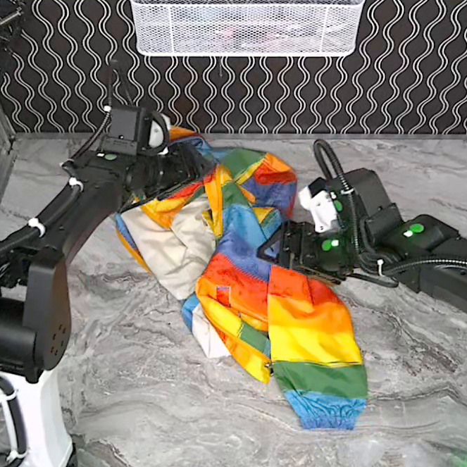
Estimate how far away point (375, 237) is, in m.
0.64
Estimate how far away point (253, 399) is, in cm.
85.6
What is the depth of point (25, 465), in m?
0.62
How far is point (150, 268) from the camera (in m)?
0.99
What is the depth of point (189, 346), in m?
0.91
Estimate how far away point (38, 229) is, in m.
0.54
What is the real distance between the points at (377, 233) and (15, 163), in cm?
85.5
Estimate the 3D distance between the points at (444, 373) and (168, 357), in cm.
46.5
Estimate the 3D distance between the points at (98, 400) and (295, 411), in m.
0.32
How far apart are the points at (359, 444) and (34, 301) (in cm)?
56.7
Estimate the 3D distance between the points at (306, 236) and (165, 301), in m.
0.35
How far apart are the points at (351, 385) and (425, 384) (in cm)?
12.5
